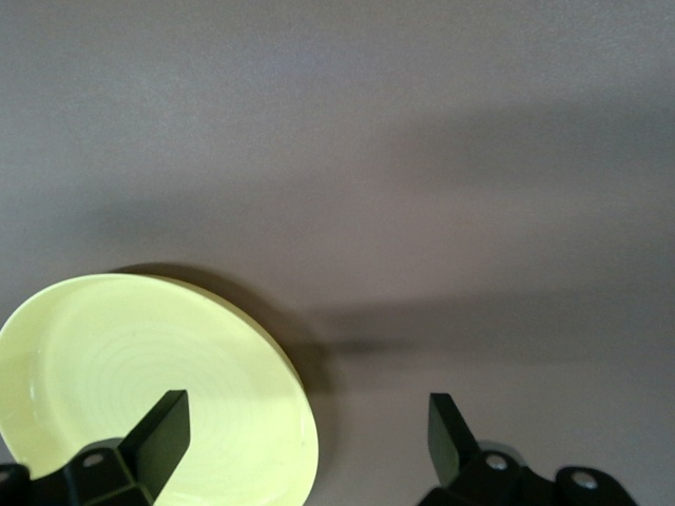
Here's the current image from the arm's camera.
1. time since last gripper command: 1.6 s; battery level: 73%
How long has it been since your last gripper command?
It has been 1.6 seconds since my last gripper command.
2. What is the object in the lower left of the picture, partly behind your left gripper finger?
It is a round, pale yellow-green plate or shallow dish.
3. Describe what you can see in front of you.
A pale yellow-green round dish sits on a plain grey surface, partly cut off by the edge of the view. My two black gripper fingers reach in from the bottom, with the left one overlapping the dish. Soft shadows fall across the surface, and the rest of it is empty.
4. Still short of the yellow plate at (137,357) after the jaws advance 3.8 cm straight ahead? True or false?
True.
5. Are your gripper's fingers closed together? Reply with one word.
No
